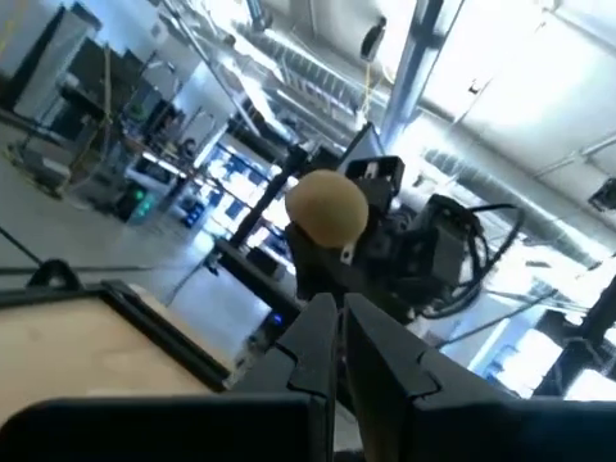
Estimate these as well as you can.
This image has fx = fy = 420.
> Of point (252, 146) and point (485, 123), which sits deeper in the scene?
It's point (252, 146).
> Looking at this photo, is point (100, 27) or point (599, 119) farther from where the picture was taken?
The farther one is point (100, 27).
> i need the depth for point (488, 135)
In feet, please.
About 13.1 ft.
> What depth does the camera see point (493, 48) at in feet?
About 10.0 ft from the camera.
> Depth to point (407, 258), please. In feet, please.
Approximately 1.2 ft.
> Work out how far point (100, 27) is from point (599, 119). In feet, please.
That's roughly 18.2 ft.
